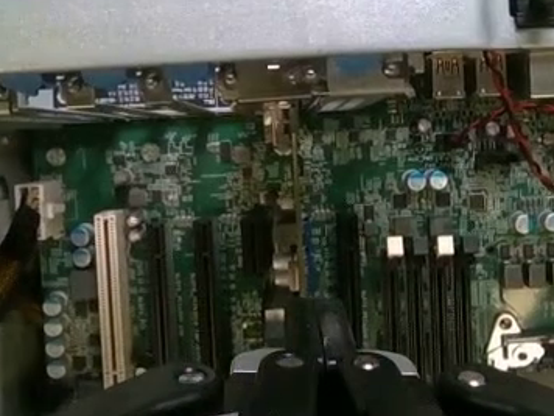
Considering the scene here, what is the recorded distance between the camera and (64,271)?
27.1 cm

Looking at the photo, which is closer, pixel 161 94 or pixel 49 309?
pixel 161 94

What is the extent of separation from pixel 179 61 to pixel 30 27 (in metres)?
0.029

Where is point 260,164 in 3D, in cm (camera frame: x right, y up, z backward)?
(-0.7, 1.9, -26.7)

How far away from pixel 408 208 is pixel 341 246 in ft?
0.111

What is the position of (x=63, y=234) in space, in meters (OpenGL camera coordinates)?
(-0.094, -0.011, -0.269)

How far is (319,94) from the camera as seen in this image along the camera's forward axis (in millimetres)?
156

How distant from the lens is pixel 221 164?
267 mm

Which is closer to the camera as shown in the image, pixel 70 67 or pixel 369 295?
pixel 70 67

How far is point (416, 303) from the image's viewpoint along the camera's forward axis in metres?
0.270

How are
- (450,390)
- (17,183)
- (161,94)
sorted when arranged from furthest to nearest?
1. (17,183)
2. (161,94)
3. (450,390)

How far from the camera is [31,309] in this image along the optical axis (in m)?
0.271

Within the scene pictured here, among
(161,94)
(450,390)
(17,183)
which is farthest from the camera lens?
(17,183)

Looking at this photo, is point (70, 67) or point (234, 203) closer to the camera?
point (70, 67)

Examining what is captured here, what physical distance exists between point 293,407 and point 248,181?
0.576 feet

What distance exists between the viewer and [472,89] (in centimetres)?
24.8

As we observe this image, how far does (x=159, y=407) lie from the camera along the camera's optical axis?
3.94 inches

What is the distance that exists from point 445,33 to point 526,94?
0.473ft

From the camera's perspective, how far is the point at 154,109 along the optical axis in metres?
0.212

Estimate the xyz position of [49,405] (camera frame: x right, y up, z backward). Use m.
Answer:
(-0.100, -0.086, -0.274)

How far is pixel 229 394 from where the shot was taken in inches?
4.47

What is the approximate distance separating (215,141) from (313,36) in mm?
158

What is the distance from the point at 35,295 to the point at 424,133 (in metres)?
0.185
